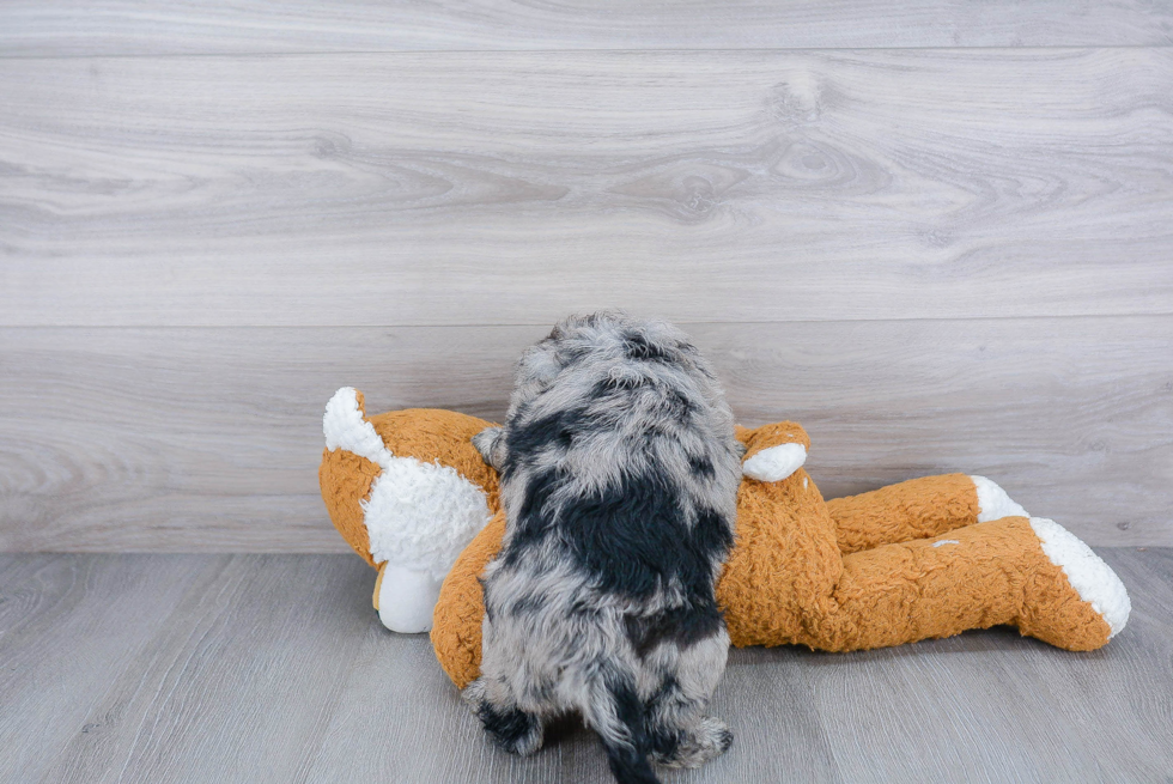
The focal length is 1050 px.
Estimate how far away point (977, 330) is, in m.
0.86
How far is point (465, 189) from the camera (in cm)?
83.9
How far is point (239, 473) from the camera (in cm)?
90.9
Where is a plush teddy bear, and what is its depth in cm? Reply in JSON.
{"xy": [769, 561], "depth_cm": 73.8}
